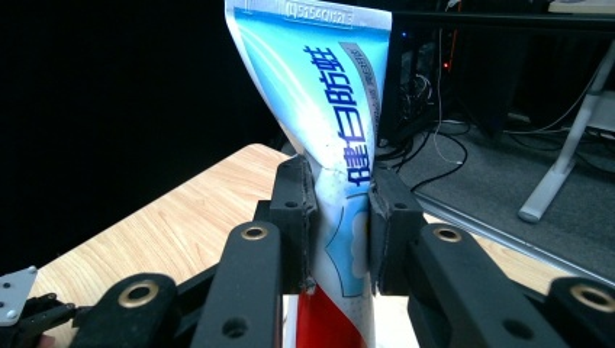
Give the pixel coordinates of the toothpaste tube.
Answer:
(327,102)

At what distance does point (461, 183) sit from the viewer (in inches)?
55.69

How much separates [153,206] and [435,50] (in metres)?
1.628

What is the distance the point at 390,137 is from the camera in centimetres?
164.9

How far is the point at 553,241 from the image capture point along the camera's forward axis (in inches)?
43.83

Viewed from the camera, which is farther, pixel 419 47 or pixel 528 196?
pixel 419 47

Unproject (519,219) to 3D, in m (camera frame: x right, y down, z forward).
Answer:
(0.820, 0.177, 1.204)

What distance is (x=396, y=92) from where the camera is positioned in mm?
1548

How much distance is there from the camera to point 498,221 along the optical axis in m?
1.215

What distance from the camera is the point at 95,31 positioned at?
0.613m

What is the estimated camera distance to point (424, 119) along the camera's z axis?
5.617ft

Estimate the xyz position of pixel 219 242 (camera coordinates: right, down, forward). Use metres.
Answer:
(-0.122, 0.097, 0.441)

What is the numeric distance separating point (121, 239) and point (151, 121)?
0.365 meters

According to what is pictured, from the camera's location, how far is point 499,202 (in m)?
1.290

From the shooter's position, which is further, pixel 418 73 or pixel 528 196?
pixel 418 73

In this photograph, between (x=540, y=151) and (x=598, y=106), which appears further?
(x=540, y=151)

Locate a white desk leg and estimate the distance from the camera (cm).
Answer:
[566, 158], 129.3 cm

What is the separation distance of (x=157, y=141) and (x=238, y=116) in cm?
24.4

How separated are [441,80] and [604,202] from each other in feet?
2.964
